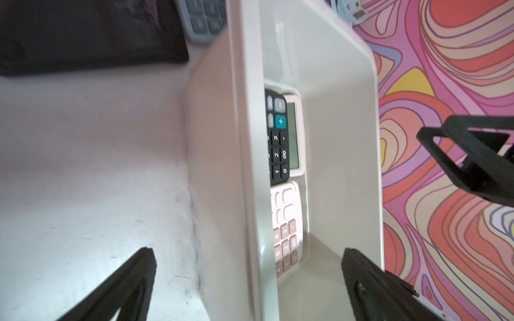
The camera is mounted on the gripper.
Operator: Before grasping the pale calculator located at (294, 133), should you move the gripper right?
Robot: yes
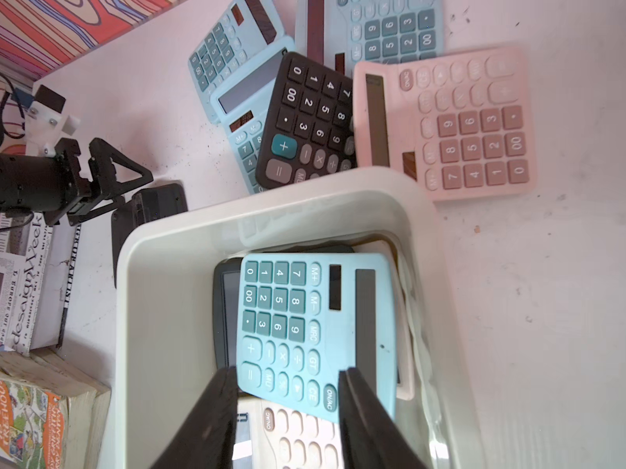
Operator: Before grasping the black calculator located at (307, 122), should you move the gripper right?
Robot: yes
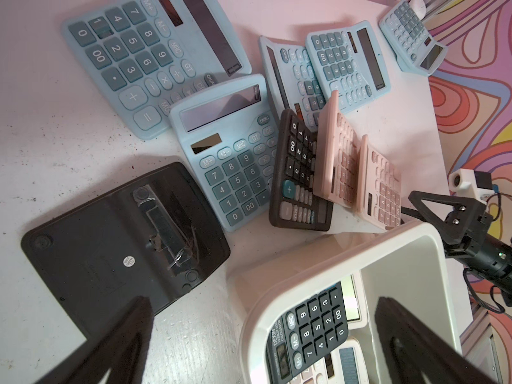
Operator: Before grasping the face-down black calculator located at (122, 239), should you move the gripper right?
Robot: no
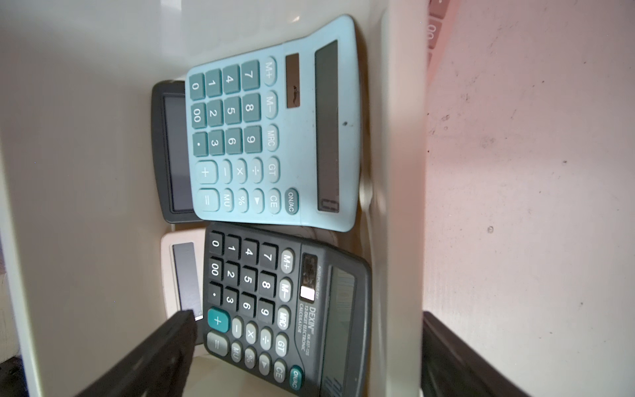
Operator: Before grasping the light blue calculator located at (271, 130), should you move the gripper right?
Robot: no
